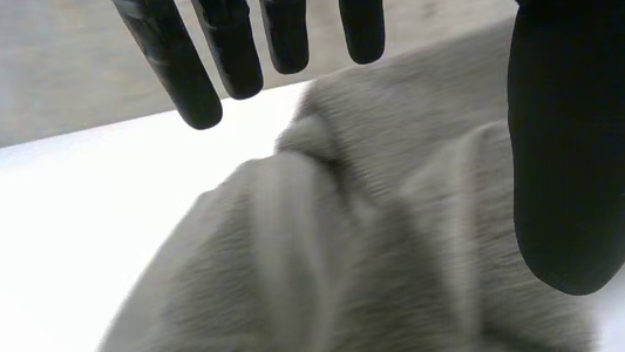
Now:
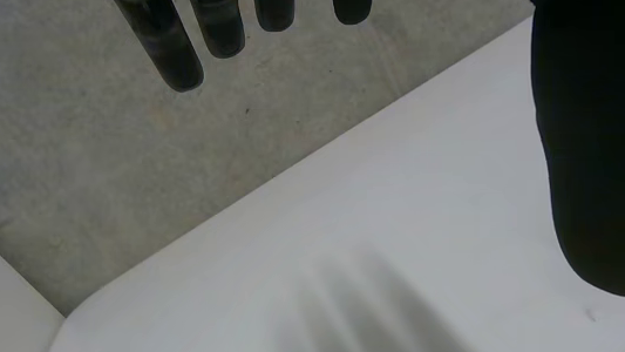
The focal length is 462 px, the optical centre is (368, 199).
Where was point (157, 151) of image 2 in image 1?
[55, 48]
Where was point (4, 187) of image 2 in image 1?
out of view
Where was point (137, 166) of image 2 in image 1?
[30, 55]
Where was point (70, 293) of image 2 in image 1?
out of view
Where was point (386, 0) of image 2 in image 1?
out of view
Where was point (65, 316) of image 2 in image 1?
out of view
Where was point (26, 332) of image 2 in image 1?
out of view
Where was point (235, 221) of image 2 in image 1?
[105, 137]
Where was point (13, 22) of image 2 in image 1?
out of view
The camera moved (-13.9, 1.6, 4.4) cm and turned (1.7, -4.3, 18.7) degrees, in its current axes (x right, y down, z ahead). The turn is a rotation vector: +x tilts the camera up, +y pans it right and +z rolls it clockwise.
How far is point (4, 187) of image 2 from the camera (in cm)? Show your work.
Match in image 1: out of view, so can't triangulate
Estimated depth ≈ 56.2 cm
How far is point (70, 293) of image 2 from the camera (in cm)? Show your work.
Match in image 1: out of view, so can't triangulate
Estimated depth ≈ 61.9 cm
